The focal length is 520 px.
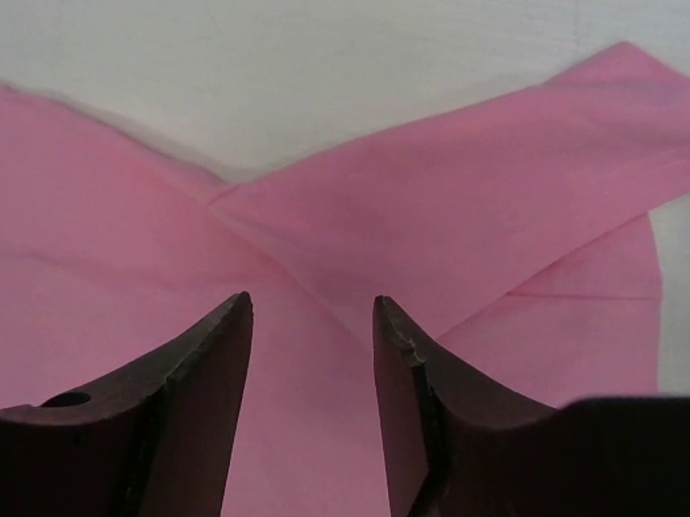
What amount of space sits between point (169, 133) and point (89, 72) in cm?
5.3

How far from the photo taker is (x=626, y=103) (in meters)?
0.222

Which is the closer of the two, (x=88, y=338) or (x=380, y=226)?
(x=380, y=226)

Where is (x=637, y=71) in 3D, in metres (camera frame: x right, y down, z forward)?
(0.124, -0.080, 0.221)

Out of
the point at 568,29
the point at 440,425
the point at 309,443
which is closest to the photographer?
the point at 440,425

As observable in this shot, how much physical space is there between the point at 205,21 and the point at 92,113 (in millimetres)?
73

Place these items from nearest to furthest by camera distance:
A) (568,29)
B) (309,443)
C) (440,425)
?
1. (440,425)
2. (568,29)
3. (309,443)

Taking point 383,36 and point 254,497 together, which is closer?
point 383,36

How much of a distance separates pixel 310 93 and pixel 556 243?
0.426 feet

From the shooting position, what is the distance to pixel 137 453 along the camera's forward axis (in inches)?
2.50

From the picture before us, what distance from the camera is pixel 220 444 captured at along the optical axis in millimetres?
113

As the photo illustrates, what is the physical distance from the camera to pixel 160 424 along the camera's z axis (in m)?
0.072

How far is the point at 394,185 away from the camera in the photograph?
238 mm

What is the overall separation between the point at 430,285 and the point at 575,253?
6.4 cm

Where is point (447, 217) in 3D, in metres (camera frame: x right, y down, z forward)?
(0.046, -0.019, 0.236)

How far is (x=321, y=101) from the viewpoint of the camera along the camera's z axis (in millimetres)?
240

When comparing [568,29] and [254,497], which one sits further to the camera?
[254,497]

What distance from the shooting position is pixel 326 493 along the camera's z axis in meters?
0.253

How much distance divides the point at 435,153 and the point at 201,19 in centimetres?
12.9

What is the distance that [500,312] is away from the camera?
23.5 cm

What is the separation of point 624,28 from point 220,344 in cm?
21.6

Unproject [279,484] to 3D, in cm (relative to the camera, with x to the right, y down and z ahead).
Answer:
(-3.2, 11.1, 25.6)

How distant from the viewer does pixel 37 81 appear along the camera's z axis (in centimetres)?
25.9
